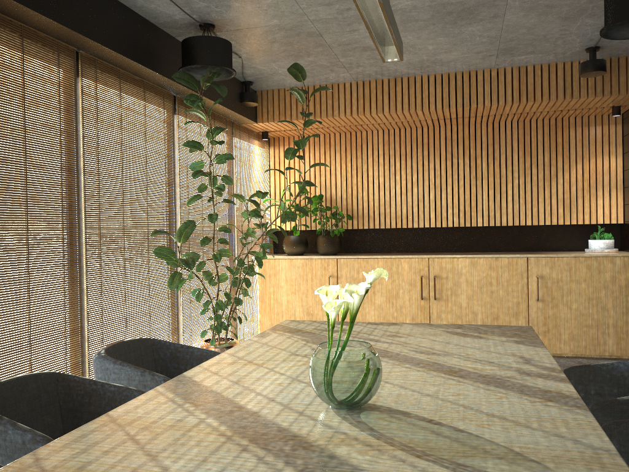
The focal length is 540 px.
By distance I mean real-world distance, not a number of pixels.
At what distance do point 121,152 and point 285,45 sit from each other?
6.47ft

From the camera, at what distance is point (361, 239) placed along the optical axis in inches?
324

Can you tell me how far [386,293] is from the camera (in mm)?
7327

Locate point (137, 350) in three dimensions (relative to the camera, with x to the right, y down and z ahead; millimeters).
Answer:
(-1166, 750, 3585)

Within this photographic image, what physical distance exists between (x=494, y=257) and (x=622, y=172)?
2.04m

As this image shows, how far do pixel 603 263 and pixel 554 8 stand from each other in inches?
131

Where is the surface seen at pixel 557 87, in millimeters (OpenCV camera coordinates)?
(2799, -1709, 6277)

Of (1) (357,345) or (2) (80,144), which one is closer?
(1) (357,345)

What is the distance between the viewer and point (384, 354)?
303cm

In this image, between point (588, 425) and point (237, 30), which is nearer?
point (588, 425)

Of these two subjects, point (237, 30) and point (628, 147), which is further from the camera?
point (628, 147)

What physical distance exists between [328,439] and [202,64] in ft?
12.1

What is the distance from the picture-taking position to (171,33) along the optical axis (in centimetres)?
508

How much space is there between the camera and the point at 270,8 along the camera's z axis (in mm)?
4570

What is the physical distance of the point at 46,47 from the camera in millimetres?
3914

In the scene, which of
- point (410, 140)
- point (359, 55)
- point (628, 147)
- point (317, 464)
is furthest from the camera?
point (410, 140)

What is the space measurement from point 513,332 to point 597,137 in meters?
4.71

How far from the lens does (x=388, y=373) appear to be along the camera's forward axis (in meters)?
2.65

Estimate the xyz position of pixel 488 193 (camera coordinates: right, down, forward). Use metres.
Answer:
(2.46, -0.61, 7.74)

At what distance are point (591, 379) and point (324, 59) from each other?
425 cm

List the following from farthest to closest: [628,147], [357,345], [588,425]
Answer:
[628,147] → [357,345] → [588,425]

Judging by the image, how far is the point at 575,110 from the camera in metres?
6.91

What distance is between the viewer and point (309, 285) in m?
7.61
